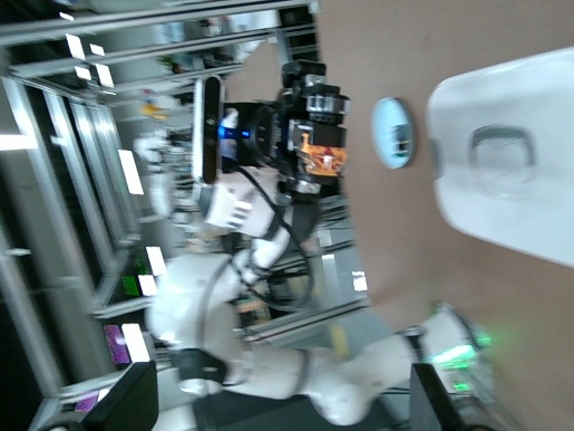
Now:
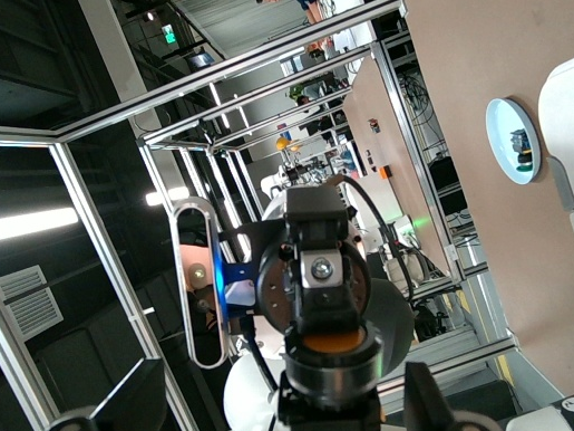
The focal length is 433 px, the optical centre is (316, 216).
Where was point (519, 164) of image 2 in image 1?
[397, 151]
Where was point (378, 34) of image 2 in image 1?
[281, 22]
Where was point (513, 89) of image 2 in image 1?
[400, 93]
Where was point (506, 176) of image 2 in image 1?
[382, 162]
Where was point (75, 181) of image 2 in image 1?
out of view
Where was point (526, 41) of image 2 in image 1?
[417, 58]
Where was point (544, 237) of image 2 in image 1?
[405, 211]
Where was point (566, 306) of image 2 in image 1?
[413, 265]
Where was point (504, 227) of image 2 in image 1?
[373, 204]
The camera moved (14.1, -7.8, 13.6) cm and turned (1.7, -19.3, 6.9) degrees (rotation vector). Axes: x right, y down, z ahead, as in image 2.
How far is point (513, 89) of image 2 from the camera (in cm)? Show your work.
Same point in image 1: (400, 93)
Lens distortion: small
Without the rotation = (400, 93) rotated by (-1.7, 19.3, -6.9) degrees = (549, 72)
Disparity in x = 549 - 513 = 36 px
Pixels from centre = 549 - 316 = 233 px
Depth = (focal length × move right - pixels from centre × move ahead) / disparity = (433 × 14.1 - 233 × 13.6) / 36 = (6105.3 - 3168.8) / 36 = 2936.5 / 36 = 81.6 cm
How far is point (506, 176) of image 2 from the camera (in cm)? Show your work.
Same point in image 1: (382, 162)
Lens distortion: small
Without the rotation = (382, 162) rotated by (-1.7, 19.3, -6.9) degrees = (537, 152)
Disparity in x = 537 - 506 = 31 px
Pixels from centre = 537 - 316 = 221 px
Depth = (focal length × move right - pixels from centre × move ahead) / disparity = (433 × 14.1 - 221 × 13.6) / 31 = (6105.3 - 3005.6) / 31 = 3099.7 / 31 = 100.0 cm
